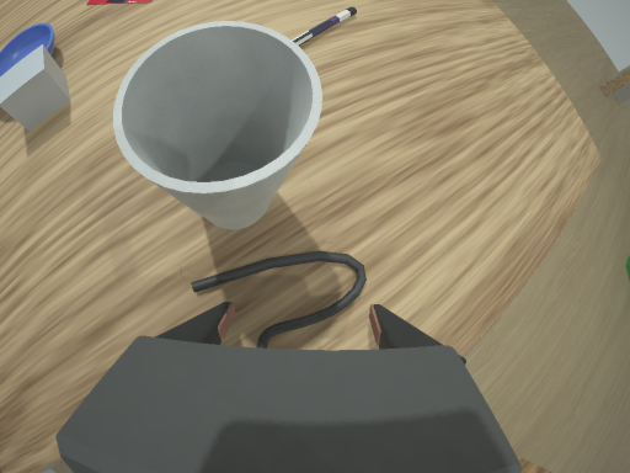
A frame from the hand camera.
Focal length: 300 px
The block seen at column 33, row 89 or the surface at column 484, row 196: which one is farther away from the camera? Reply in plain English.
Of the block seen at column 33, row 89 and the surface at column 484, row 196, the one farther from the camera is the surface at column 484, row 196.

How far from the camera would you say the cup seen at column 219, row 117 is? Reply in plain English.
From the lens, the cup seen at column 219, row 117 is about 136 millimetres away.

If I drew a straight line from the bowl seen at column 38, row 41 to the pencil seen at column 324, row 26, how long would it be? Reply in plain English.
The distance from the bowl seen at column 38, row 41 to the pencil seen at column 324, row 26 is 278 millimetres.

